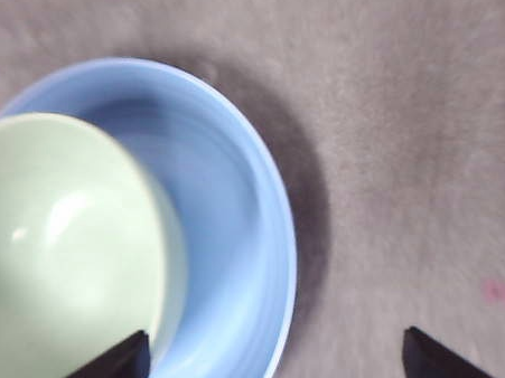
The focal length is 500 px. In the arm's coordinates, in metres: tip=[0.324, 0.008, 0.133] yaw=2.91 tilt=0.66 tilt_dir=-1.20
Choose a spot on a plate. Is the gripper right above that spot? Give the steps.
Plate: at (233, 238)
Spot straight below the gripper: (372, 330)
Offset right in the image ≈ -0.063 m
Offset up in the image ≈ 0.042 m
Image right, in the arm's axes = (cos(yaw), sin(yaw)) = (cos(2.91), sin(2.91)) = (-0.973, 0.230)
Image up, in the arm's axes = (-sin(yaw), cos(yaw)) = (-0.230, -0.973)
Move = offset right × image right + offset up × image up = -0.063 × (-0.973, 0.230) + 0.042 × (-0.230, -0.973) = (0.052, -0.055) m
Goal = tip + move = (0.324, 0.008) + (0.052, -0.055) = (0.376, -0.047) m
Length of the move = √(0.052² + (-0.055)²) = 0.076 m
Lined up (within 0.02 m)? 0.076 ≥ 0.02, so no
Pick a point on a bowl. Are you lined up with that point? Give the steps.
Bowl: at (31, 261)
Spot straight below the gripper: (372, 330)
Offset right in the image ≈ -0.179 m
Offset up in the image ≈ 0.033 m
Image right, in the arm's axes = (cos(yaw), sin(yaw)) = (cos(2.91), sin(2.91)) = (-0.973, 0.230)
Image up, in the arm's axes = (-sin(yaw), cos(yaw)) = (-0.230, -0.973)
Move = offset right × image right + offset up × image up = -0.179 × (-0.973, 0.230) + 0.033 × (-0.230, -0.973) = (0.167, -0.073) m
Goal = tip + move = (0.324, 0.008) + (0.167, -0.073) = (0.491, -0.065) m
Length of the move = √(0.167² + (-0.073)²) = 0.182 m
Lined up (within 0.02 m)? 0.182 ≥ 0.02, so no
